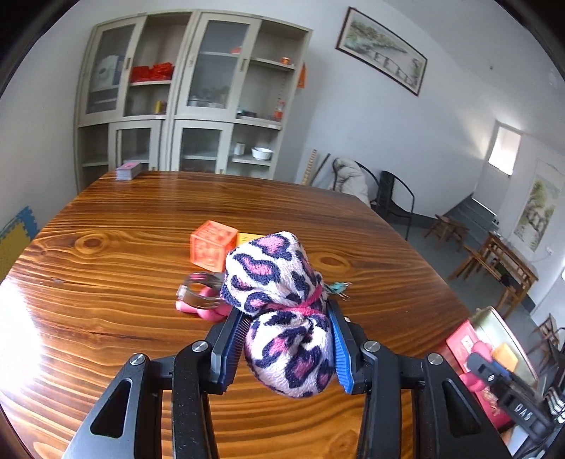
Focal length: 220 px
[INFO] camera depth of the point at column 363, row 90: 166 centimetres
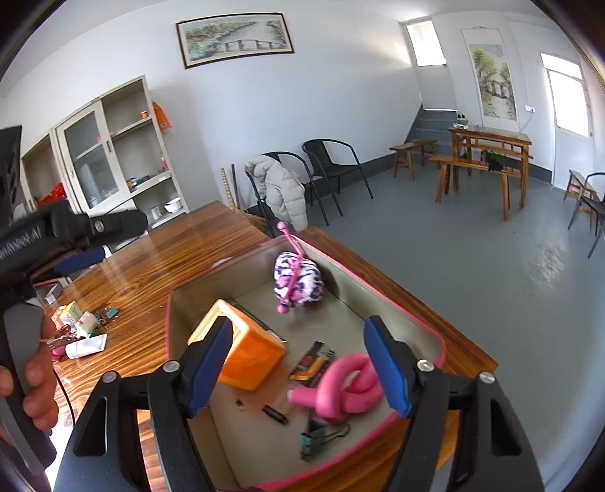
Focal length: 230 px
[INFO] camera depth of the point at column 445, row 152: 282 centimetres
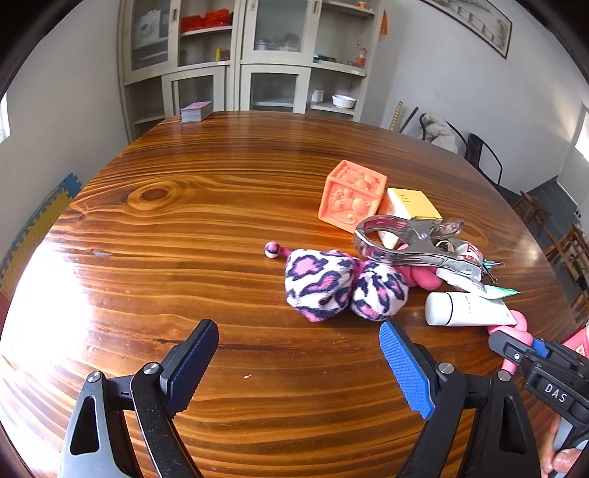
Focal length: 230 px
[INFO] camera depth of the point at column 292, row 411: 12 centimetres
